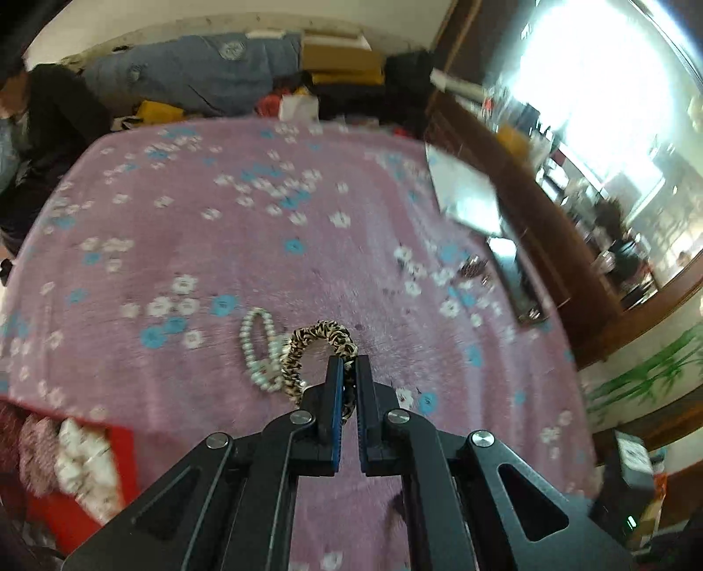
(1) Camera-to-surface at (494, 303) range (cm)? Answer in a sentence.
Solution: The depth is 34.5 cm.
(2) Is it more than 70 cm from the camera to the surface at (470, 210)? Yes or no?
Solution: no
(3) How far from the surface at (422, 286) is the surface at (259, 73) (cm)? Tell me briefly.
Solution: Just about 136.5 cm.
